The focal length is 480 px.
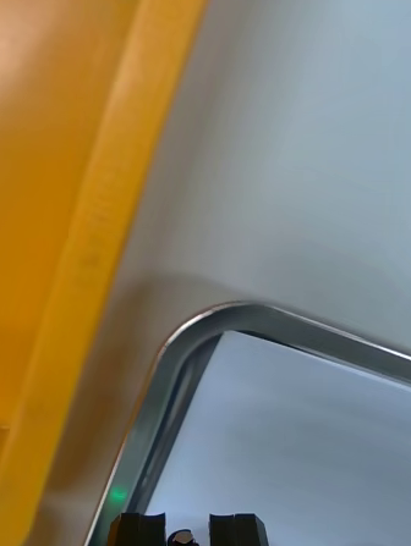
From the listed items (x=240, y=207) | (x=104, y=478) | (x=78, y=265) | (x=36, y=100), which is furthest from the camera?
(x=104, y=478)

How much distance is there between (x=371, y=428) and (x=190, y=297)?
0.388 ft

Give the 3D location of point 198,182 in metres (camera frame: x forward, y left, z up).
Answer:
(0.209, 0.003, 0.039)

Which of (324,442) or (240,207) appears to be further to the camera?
(324,442)

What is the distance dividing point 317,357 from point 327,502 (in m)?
0.09

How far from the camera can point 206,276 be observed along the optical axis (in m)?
0.22

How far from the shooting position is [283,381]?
233mm

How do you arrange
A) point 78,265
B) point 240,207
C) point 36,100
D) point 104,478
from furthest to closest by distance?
point 104,478, point 240,207, point 36,100, point 78,265

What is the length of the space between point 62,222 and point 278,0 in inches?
4.89

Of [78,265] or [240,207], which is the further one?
[240,207]

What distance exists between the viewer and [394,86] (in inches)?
8.20

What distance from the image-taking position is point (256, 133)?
0.21m

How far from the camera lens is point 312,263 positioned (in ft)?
0.73

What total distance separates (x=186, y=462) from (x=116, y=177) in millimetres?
159

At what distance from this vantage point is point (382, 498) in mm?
257

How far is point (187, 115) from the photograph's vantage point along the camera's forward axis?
20.2cm

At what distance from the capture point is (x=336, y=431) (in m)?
0.24

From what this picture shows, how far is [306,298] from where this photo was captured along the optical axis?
226 millimetres

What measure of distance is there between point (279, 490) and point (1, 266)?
0.18m

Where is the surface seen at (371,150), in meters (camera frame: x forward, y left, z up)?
(0.214, -0.072, 0.053)

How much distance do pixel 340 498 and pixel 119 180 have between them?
0.21 meters

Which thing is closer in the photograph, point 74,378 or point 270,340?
point 74,378

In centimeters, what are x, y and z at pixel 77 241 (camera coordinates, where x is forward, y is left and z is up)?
(14.1, 3.7, 0.9)
